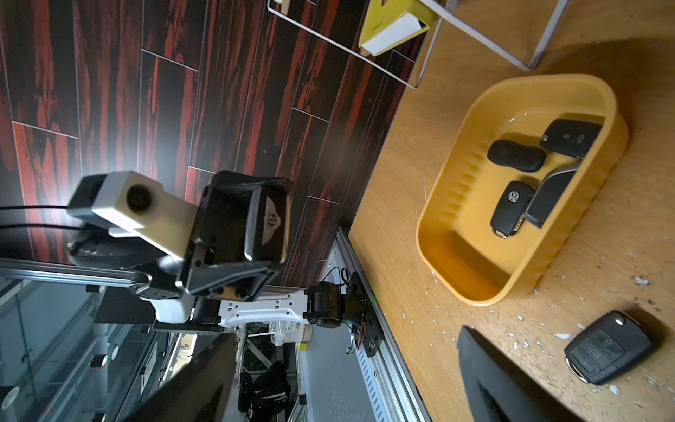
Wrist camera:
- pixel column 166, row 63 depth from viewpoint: 541 millimeters
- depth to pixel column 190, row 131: 610 millimeters
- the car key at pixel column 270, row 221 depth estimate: 198 millimeters
